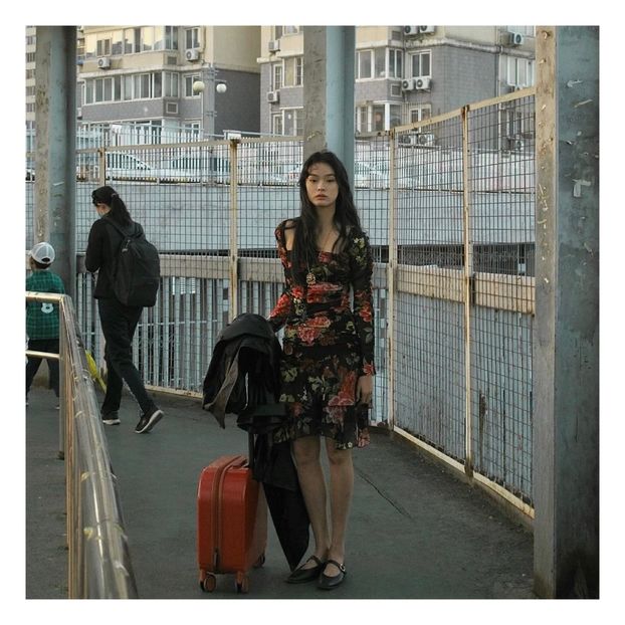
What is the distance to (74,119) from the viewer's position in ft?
35.8

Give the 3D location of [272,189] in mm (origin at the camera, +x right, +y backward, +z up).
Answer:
(-339, -10383, 1050)

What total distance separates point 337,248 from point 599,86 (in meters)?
1.21

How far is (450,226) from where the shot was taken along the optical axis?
726cm

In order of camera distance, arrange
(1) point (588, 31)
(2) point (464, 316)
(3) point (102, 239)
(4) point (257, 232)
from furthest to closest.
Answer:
1. (4) point (257, 232)
2. (3) point (102, 239)
3. (2) point (464, 316)
4. (1) point (588, 31)

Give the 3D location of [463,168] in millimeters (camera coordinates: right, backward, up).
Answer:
(853, -6863, 813)

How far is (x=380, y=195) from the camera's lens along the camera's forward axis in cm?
870

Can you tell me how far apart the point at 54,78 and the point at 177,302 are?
2.27 m

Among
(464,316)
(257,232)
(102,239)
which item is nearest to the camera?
(464,316)

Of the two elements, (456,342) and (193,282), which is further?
(193,282)

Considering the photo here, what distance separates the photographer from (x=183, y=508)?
251 inches

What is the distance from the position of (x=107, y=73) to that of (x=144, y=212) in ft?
186

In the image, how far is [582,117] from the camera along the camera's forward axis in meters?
4.50

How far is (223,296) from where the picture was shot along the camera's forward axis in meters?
10.1

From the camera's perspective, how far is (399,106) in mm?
58438

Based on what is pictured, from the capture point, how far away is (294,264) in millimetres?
4934

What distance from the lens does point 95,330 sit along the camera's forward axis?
11453 millimetres

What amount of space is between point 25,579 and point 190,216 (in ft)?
19.4

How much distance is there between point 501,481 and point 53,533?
2.30 meters

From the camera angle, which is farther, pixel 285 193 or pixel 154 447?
pixel 285 193

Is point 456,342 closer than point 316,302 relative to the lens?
No

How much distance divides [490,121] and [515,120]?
63 cm

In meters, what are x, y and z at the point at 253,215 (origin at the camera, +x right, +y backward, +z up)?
(-0.48, -9.96, 0.79)
